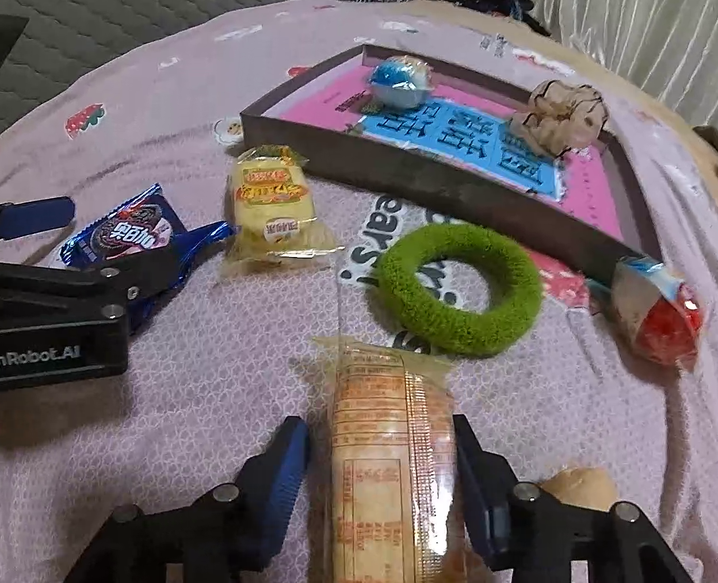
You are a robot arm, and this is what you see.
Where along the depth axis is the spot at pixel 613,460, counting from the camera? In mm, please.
112mm
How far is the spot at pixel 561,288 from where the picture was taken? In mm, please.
182mm
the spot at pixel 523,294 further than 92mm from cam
Yes
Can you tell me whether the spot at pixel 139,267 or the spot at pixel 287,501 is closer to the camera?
The spot at pixel 287,501
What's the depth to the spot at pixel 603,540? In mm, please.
52mm
